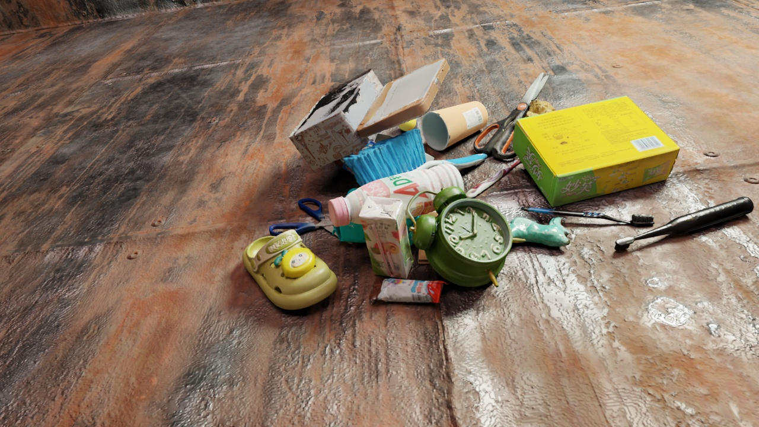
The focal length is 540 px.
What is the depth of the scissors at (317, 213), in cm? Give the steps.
Edges: (269, 227), (363, 235)
True size parallel to the image plane ≈ 15.8 cm
Size in the image = √((363 − 269)² + (235 − 227)²) = 94 px
Distance = focal length × true size ÷ size in the image = 540 × 15.8 ÷ 94 = 90.8 cm
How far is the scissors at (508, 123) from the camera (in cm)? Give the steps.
Edges: (541, 72), (504, 161)
True size parallel to the image plane ≈ 18.6 cm
Size in the image = √((541 − 504)² + (161 − 72)²) = 96 px
Distance = focal length × true size ÷ size in the image = 540 × 18.6 ÷ 96 = 104.6 cm
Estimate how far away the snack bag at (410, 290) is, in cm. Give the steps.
Edges: (380, 290), (441, 292)
True size parallel to the image plane ≈ 8.2 cm
Size in the image = √((441 − 380)² + (292 − 290)²) = 61 px
Distance = focal length × true size ÷ size in the image = 540 × 8.2 ÷ 61 = 72.6 cm
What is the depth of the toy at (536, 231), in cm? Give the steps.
Edges: (511, 231), (569, 232)
True size parallel to the image plane ≈ 8.4 cm
Size in the image = √((569 − 511)² + (232 − 231)²) = 58 px
Distance = focal length × true size ÷ size in the image = 540 × 8.4 ÷ 58 = 78.2 cm
